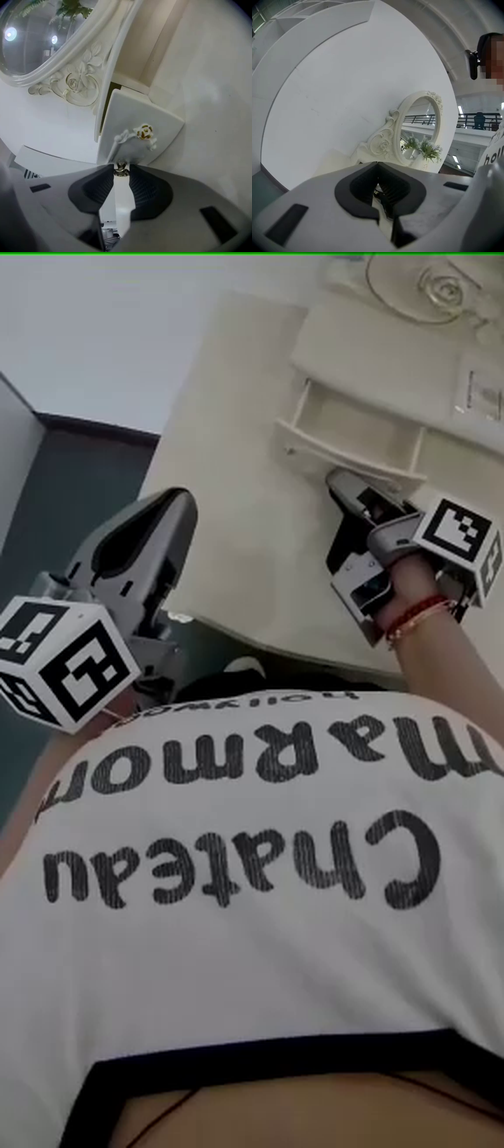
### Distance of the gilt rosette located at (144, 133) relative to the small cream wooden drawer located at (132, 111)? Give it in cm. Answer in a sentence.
It comes to 2.9 centimetres.

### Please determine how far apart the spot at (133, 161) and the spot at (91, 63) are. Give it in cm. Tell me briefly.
About 25.5 centimetres.

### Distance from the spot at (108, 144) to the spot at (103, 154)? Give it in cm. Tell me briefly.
Close to 2.3 centimetres.

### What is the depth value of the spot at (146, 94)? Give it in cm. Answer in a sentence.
It's roughly 14.2 centimetres from the lens.

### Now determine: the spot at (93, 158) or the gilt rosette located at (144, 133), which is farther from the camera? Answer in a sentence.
The spot at (93, 158) lies farther out.

